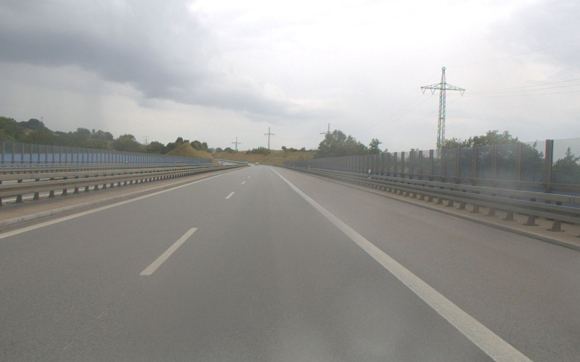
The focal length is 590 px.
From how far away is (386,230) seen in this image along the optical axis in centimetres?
1423

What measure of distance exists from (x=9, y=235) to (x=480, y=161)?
16.9 meters

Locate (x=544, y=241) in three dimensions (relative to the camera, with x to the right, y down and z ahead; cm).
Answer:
(529, 119, 1248)

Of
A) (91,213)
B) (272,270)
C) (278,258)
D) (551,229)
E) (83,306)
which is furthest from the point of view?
(91,213)

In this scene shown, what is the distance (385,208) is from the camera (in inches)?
842

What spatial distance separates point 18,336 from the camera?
5.25m

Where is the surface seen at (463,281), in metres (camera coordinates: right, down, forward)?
(2.30, 1.28, 8.01)

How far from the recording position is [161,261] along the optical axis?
9217 mm

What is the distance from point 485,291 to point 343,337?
2.76m

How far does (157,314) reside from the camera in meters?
6.05

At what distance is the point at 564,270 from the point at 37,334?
23.8 feet

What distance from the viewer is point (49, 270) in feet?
27.3

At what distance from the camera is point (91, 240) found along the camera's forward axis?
11755 mm

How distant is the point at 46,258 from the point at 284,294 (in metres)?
4.50

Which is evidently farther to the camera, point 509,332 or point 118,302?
point 118,302

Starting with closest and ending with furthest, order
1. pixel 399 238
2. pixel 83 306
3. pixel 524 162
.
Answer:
pixel 83 306 < pixel 399 238 < pixel 524 162

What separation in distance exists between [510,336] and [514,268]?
149 inches

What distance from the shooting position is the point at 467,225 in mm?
15587

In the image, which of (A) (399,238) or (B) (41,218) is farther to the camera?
(B) (41,218)

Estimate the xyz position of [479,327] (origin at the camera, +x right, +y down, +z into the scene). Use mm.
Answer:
(1825, 1343, 5793)

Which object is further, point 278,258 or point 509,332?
point 278,258

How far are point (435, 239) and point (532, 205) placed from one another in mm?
3819

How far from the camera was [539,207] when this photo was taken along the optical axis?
574 inches
